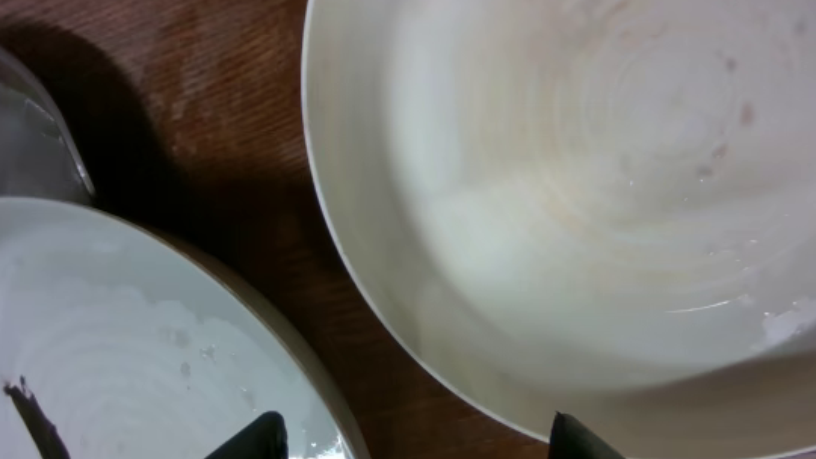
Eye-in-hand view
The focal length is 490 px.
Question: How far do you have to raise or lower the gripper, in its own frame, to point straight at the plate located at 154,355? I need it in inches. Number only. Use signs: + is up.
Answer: -0.9

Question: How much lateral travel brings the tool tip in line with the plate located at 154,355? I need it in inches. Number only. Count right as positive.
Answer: -3.4

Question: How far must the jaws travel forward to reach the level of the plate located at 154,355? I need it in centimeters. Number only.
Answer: 5.8

